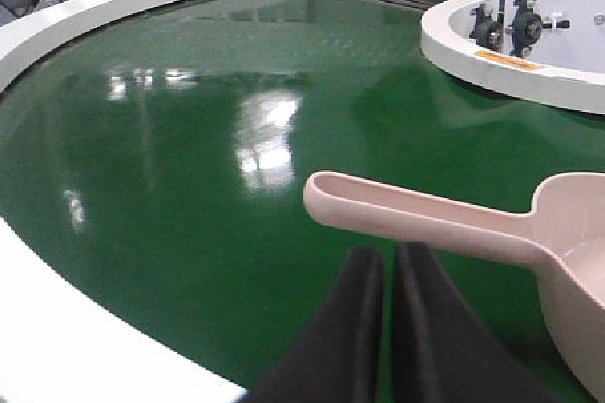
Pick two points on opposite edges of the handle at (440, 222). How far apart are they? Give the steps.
Real span ~ 11.7 cm
Edges: (303, 192), (536, 243)
Span in the image = sqrt((536 - 303)**2 + (243 - 192)**2) = 239 px
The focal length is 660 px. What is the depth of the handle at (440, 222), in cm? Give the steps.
Depth = focal length * real span / span in the image = 660 * 11.7 / 239 = 32.3 cm
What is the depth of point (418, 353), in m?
0.092
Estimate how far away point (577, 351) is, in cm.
31.6
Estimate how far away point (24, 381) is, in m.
0.276
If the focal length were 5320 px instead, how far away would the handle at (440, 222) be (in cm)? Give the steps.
Depth = focal length * real span / span in the image = 5320 * 11.7 / 239 = 260.4 cm
